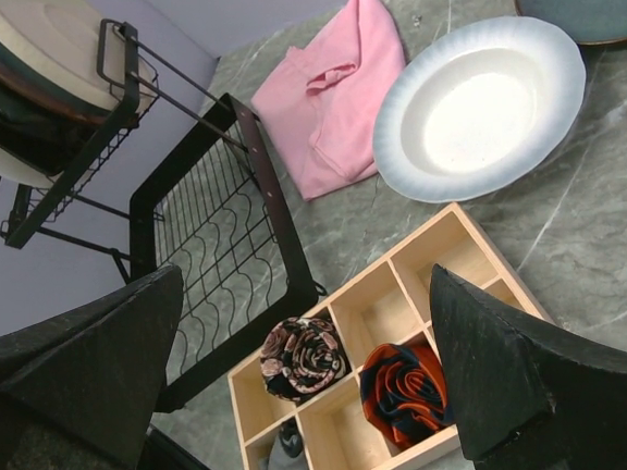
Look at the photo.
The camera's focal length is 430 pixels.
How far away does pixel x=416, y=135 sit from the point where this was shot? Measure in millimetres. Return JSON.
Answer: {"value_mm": 470}
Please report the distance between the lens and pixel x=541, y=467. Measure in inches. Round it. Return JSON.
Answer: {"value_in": 3}
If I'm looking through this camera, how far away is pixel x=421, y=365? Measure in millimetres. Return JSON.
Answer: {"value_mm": 336}
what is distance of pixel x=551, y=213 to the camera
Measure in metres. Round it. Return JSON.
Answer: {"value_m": 0.37}
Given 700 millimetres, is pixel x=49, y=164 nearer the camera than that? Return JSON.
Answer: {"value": true}
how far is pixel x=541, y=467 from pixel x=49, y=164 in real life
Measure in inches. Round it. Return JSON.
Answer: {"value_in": 21}
